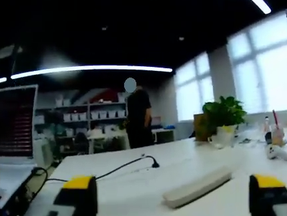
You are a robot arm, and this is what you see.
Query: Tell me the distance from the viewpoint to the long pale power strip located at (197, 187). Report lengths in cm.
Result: approx. 31.3 centimetres
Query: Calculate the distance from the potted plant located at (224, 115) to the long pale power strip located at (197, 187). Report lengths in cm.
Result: approx. 81.1 centimetres
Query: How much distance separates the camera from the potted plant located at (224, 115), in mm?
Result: approx. 945 millimetres
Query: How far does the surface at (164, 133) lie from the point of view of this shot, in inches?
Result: approx. 127.6 inches
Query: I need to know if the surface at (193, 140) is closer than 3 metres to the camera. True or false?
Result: true
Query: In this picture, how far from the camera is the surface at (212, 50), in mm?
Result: approx. 2975 millimetres
